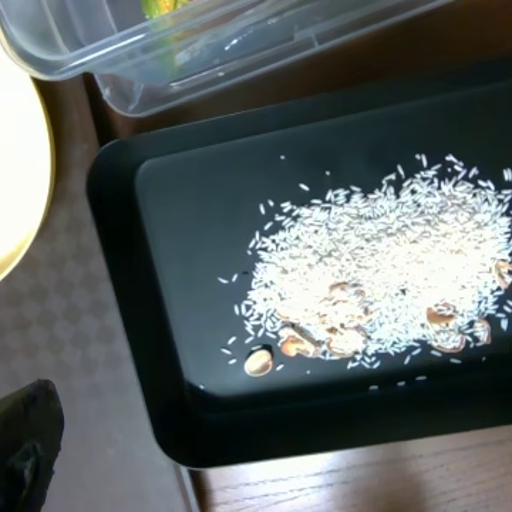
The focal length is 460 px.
Operator: How far should I advance the hand so its fingertips are level with the black tray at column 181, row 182, in meters? Return JSON.
Robot: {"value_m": 0.189}
Operator: How far must the arm move sideways so the gripper is aligned with the black tray, in meters? Return JSON. Positive means right.
Robot: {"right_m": -0.061}
